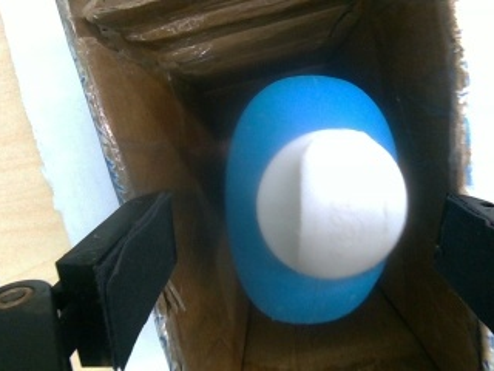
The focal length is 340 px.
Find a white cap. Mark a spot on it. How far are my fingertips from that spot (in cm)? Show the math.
Where the fingertips would meet: pixel (300, 208), depth ≈ 11.4 cm
White cap: pixel (332, 203), depth ≈ 6.7 cm
Forward = object depth - fingertip depth = 6.7 - 11.4 = -4.7 cm
Right of the fingertips ≈ 0.3 cm
Down from the fingertips ≈ -0.4 cm
Distance = sqrt(forward^2 + right^2 + down^2) = sqrt((-4.7)^2 + 0.3^2 + (-0.4)^2) = 4.7 cm
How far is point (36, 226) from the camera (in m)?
0.283
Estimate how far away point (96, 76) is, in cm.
9.5
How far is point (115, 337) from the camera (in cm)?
6.3
